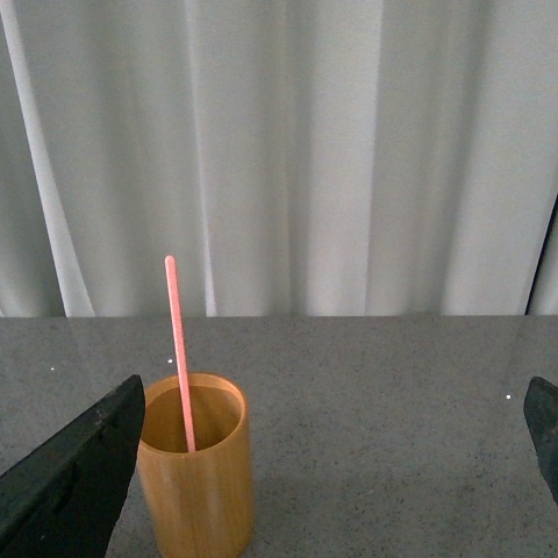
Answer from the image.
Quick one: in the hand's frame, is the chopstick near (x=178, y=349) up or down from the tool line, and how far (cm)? 14.3cm down
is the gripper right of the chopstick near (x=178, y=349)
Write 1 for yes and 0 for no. 1
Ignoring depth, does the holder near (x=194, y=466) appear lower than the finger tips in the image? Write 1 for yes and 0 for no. 1
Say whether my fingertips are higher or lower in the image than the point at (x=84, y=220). lower
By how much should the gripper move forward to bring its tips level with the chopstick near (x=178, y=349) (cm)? approximately 19.7cm
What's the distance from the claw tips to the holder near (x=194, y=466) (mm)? approximately 223mm
